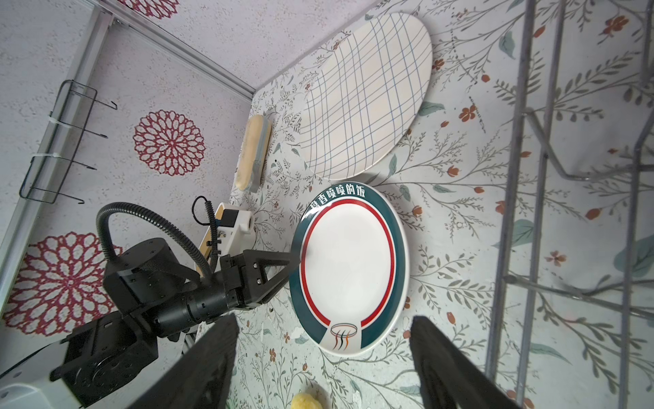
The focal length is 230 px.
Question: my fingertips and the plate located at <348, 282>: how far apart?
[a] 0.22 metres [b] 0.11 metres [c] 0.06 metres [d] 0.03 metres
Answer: a

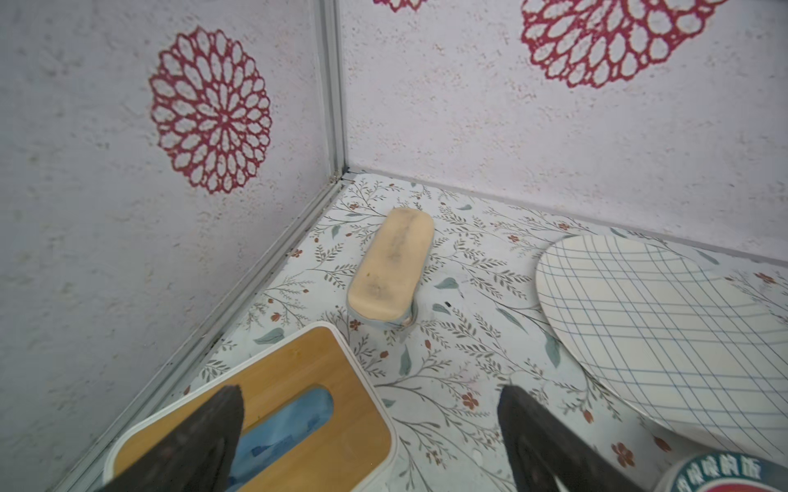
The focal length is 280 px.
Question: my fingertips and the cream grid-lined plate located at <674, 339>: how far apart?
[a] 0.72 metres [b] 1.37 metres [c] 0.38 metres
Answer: c

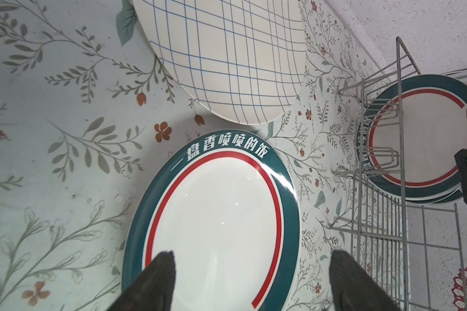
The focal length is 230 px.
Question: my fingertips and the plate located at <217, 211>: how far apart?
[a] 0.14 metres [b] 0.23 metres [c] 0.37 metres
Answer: a

